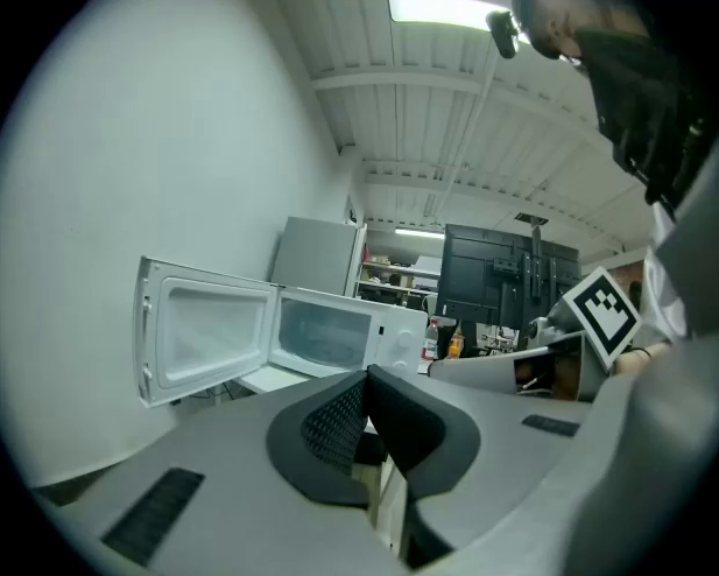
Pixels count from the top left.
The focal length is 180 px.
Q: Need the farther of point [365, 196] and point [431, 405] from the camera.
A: point [365, 196]
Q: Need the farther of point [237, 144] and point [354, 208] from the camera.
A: point [354, 208]
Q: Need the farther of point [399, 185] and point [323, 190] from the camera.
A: point [399, 185]
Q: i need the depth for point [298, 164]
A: 1.18 meters
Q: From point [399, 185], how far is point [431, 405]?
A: 2.64 meters
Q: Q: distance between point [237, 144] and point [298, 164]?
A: 0.60 meters
